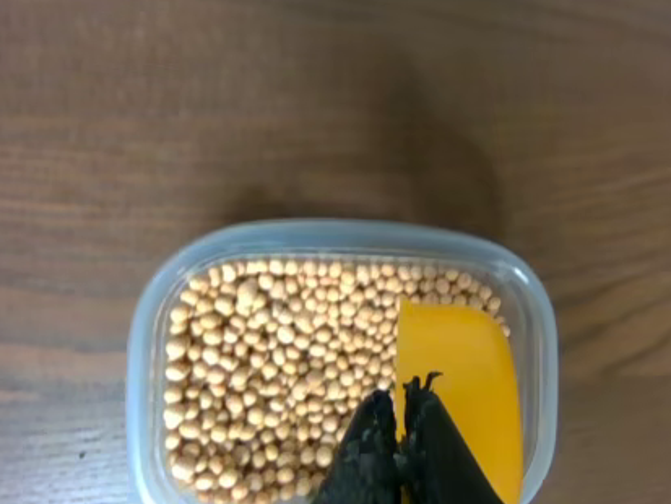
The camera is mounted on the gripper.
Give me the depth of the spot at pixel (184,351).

19.7 cm

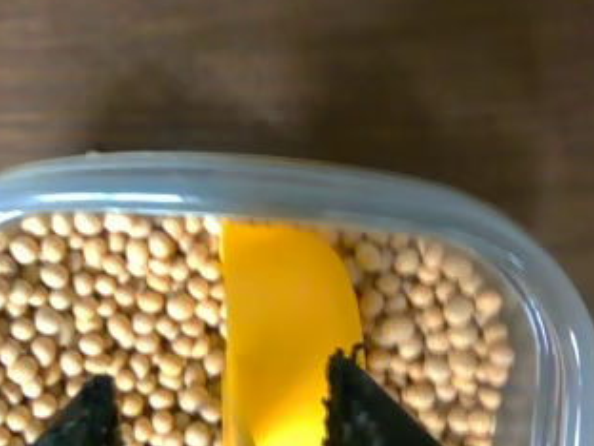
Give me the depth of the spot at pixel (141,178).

13.3 cm

